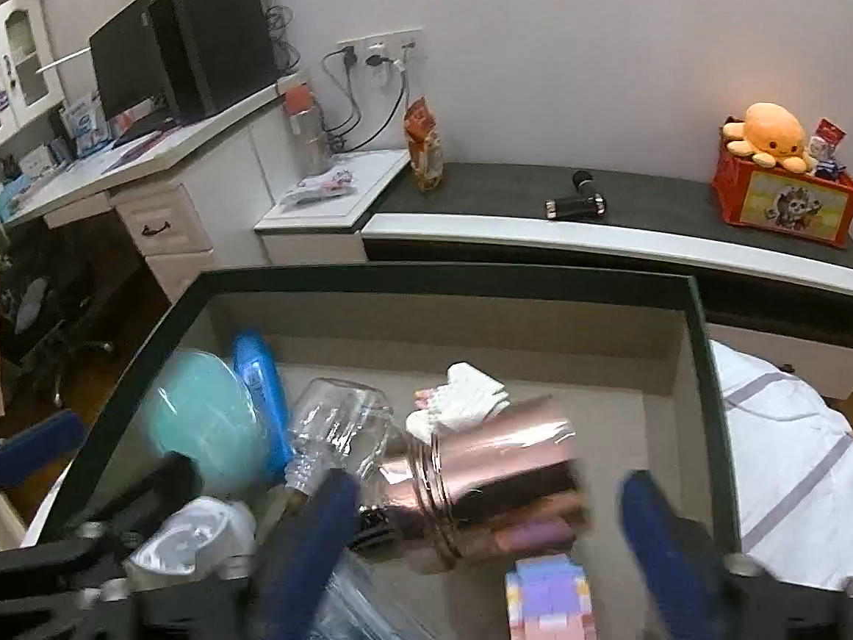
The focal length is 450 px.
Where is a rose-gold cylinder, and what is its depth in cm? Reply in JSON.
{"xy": [492, 489], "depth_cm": 12.9}
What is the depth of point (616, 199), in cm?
93.5
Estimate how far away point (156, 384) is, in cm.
20.3
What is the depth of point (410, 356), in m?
0.24
